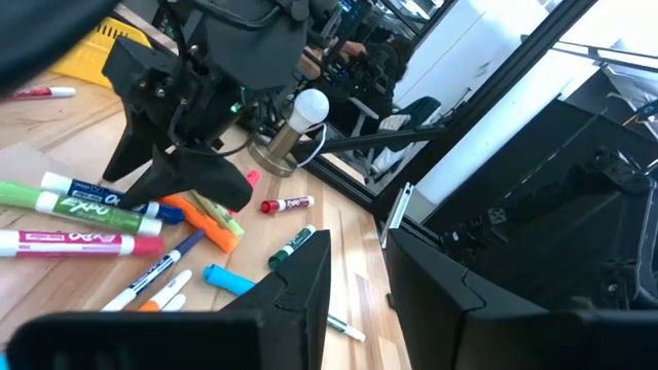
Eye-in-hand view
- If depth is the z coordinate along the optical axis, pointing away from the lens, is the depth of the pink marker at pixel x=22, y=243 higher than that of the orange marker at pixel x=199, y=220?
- No.
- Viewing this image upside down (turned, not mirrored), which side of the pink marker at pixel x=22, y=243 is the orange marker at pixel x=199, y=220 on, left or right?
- Left.
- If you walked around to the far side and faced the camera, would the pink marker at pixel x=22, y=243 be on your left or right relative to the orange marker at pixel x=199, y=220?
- Right.
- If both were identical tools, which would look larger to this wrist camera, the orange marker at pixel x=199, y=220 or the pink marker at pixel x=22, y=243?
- The pink marker.
